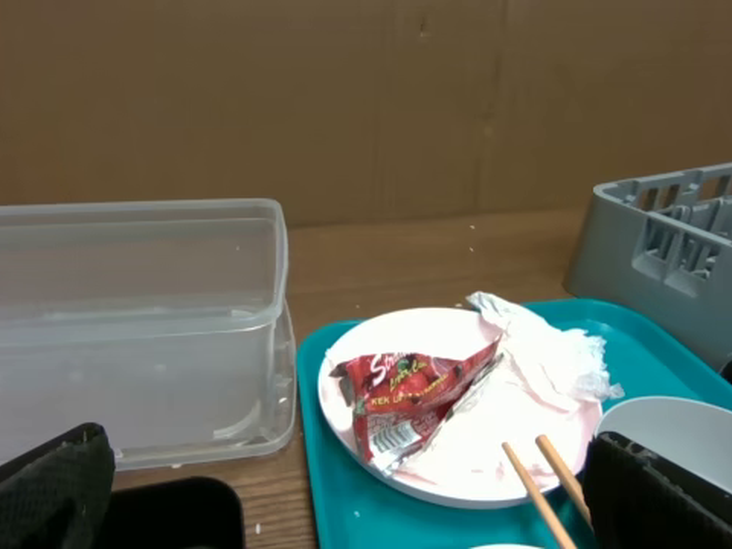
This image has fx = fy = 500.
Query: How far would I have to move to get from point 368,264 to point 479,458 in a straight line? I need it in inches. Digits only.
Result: 10.7
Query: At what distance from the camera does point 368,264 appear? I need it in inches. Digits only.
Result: 21.1
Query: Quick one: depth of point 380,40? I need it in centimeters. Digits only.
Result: 53.9
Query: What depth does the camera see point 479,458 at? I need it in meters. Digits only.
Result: 0.305
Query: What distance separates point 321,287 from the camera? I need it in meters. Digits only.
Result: 0.491
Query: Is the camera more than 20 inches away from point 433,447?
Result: no
